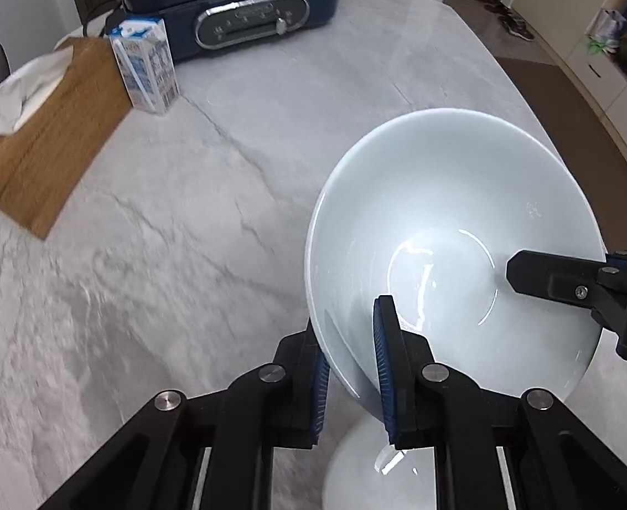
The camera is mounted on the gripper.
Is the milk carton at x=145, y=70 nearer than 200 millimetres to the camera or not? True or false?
False.
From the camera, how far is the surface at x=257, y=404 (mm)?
71 millimetres.
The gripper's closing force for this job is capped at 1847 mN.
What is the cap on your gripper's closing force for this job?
Your gripper's closing force is capped at 1847 mN.
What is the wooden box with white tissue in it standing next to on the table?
It is next to a small blue and white carton.
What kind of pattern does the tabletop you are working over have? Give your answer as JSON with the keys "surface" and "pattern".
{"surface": "tabletop", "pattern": "grey marble-like veining"}
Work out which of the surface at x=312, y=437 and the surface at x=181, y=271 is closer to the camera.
The surface at x=312, y=437.
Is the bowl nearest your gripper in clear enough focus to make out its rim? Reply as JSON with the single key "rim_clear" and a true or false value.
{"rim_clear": true}
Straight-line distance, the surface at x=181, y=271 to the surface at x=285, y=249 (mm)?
91 millimetres.
